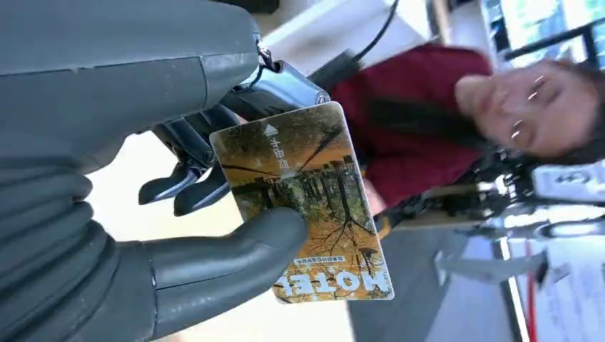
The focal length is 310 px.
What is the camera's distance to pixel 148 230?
1.092 feet

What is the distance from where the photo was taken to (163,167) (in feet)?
1.20

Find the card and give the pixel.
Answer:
(302,203)

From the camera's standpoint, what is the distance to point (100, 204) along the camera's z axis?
11.76 inches
